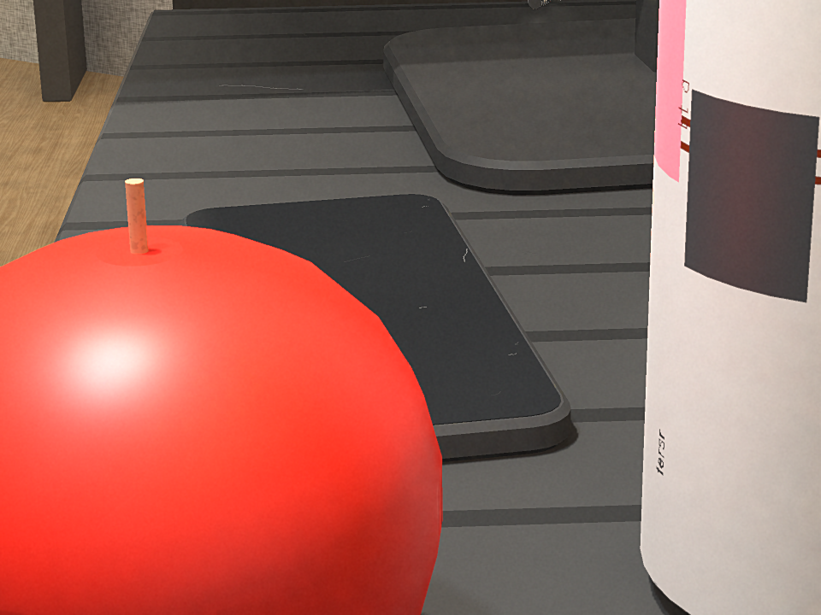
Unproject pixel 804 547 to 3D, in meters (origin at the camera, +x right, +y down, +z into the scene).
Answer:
(0.060, 0.037, 0.282)

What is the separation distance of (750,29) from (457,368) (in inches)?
5.67

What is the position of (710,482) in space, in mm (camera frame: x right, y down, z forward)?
(47, 27, 289)

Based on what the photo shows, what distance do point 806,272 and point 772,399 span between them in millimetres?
21

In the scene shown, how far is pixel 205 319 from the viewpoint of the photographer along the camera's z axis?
0.243 metres

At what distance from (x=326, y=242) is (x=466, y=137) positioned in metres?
0.093

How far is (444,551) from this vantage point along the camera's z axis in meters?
0.333

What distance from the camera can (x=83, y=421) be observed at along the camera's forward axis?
23.3 cm

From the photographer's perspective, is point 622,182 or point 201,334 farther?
point 622,182

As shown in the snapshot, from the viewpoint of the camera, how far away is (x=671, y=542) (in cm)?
30.1

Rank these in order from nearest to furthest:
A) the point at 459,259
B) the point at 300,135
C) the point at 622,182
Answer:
the point at 459,259 → the point at 622,182 → the point at 300,135

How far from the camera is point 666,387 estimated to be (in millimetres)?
295

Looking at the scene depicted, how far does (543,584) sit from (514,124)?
253mm

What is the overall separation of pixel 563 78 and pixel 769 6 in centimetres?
34.7

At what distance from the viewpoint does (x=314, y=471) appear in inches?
9.39

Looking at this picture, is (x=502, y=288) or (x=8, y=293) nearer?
(x=8, y=293)

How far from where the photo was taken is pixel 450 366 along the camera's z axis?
1.280 ft

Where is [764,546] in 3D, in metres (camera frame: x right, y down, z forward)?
(0.055, 0.037, 0.286)

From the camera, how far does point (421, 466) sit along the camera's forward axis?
0.842ft

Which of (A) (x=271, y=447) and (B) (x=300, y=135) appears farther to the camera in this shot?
(B) (x=300, y=135)

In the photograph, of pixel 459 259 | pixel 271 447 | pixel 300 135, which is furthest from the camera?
pixel 300 135

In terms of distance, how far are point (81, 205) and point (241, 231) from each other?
0.227ft

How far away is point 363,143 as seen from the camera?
572mm
